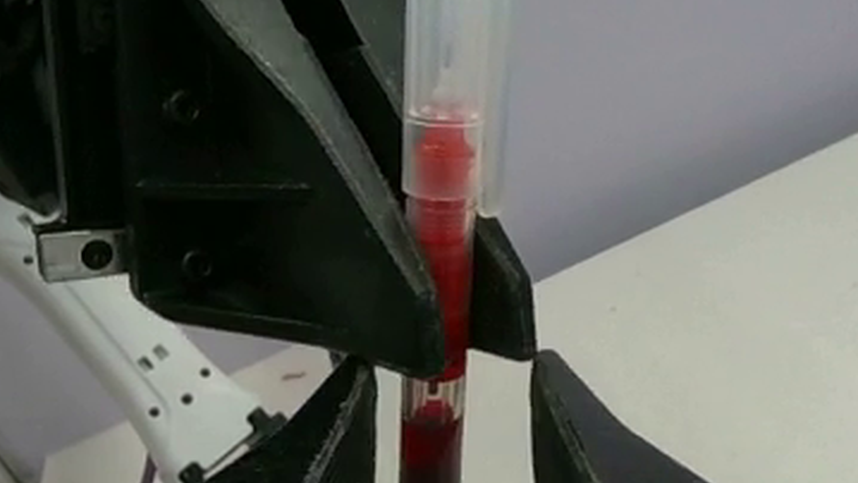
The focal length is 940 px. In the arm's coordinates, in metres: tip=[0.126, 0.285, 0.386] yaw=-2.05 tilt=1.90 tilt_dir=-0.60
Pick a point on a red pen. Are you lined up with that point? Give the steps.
Red pen: pixel (457, 58)
Spot straight below the gripper: (454, 352)
Offset right in the picture ~ 0.016 m
Offset up in the picture ~ 0.002 m
Picture right, in the arm's axes = (cos(yaw), sin(yaw)) = (cos(-2.05), sin(-2.05)) = (-0.461, -0.887)
Picture up, in the arm's axes = (-sin(yaw), cos(yaw)) = (0.887, -0.461)
Move = offset right * picture right + offset up * picture up = 0.016 * (-0.461, -0.887) + 0.002 * (0.887, -0.461) = (-0.006, -0.015) m
Goal = tip + move = (0.126, 0.285) + (-0.006, -0.015) = (0.120, 0.270) m
Distance to move = sqrt((-0.006)**2 + (-0.015)**2) = 0.016 m
Lined up (within 0.02 m)? 0.016 < 0.02, so yes
